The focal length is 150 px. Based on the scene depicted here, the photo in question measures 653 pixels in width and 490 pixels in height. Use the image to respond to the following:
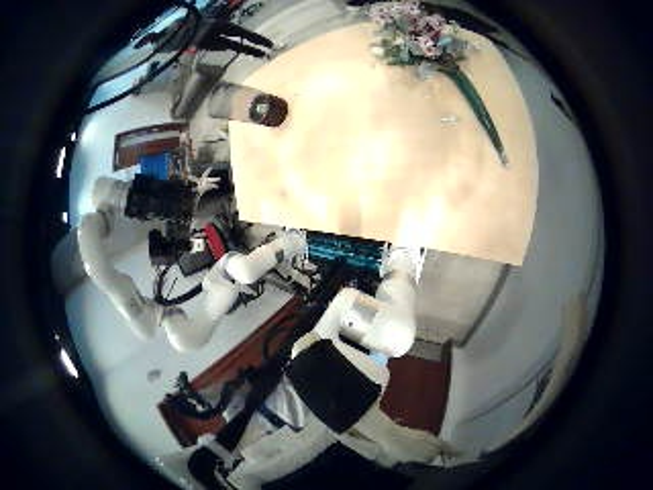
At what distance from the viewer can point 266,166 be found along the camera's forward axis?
23.40 inches

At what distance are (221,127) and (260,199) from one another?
1383 millimetres

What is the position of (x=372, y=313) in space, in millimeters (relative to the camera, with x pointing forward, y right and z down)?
(247, 90, 127)

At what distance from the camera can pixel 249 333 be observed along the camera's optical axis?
4.888ft

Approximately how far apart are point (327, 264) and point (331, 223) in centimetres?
22.6

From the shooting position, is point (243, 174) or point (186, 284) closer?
point (243, 174)

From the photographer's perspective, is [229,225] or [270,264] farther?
[229,225]

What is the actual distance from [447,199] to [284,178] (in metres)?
0.547

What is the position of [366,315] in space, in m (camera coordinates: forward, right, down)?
(0.247, 0.078, 0.130)

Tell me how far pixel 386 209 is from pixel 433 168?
0.168m

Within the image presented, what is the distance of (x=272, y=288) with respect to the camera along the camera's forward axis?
7.071 ft

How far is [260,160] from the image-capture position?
23.69 inches

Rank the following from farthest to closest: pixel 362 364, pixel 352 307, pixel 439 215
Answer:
pixel 439 215
pixel 352 307
pixel 362 364

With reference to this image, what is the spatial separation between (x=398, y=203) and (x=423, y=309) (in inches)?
51.14

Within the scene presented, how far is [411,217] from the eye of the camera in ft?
1.248

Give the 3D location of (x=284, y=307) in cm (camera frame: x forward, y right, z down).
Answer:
(183.0, -46.5, 83.8)

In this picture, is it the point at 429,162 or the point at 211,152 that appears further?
the point at 211,152

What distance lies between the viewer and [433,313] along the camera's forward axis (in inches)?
44.52

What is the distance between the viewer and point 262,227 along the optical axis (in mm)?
2017

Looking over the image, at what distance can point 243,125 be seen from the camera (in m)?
0.577

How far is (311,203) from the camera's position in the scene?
0.543 meters

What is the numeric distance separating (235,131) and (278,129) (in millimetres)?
335

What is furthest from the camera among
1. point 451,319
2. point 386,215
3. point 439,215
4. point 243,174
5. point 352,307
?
point 451,319
